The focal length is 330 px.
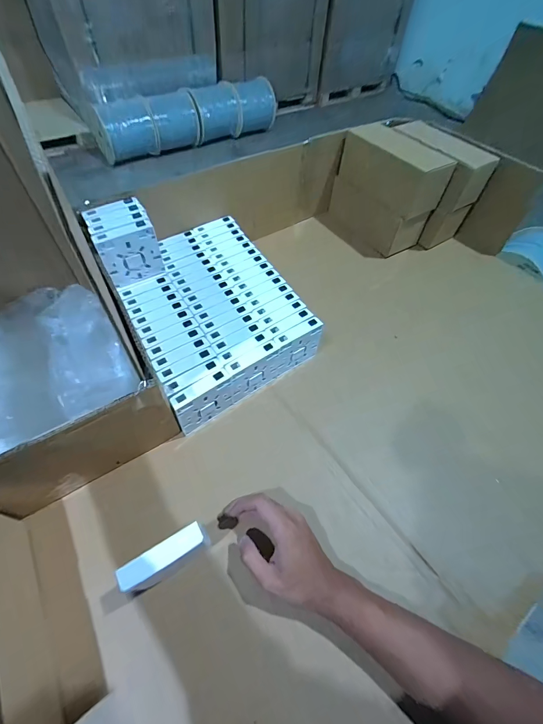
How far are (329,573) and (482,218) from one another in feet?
2.662

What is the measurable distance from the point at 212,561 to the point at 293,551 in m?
0.113

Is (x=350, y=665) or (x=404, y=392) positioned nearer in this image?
(x=350, y=665)

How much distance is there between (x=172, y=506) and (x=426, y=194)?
738 mm

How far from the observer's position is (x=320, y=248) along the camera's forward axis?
2.577ft

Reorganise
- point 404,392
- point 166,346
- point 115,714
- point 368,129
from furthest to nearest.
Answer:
point 368,129
point 404,392
point 166,346
point 115,714

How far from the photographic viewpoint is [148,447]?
0.459 meters

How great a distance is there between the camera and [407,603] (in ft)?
1.259

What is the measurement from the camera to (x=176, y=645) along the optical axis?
358mm

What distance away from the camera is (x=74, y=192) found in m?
1.769

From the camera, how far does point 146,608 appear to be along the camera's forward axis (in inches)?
14.51

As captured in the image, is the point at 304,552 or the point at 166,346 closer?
the point at 304,552

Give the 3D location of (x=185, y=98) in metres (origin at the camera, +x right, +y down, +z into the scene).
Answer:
(-0.597, -1.835, 2.275)

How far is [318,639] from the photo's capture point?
0.360 m

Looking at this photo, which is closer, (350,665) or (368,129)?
(350,665)

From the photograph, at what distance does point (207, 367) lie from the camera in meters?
0.459

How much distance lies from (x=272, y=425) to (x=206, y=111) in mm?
2691

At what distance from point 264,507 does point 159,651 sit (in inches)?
7.33

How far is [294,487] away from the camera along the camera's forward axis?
454 mm

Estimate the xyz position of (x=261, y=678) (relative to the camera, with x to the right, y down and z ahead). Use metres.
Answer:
(-0.010, 0.335, 0.346)

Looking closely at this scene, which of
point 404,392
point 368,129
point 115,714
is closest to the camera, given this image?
point 115,714

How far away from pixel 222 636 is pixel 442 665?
0.223m

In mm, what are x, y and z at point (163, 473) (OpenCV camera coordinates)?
(-149, 154, 451)
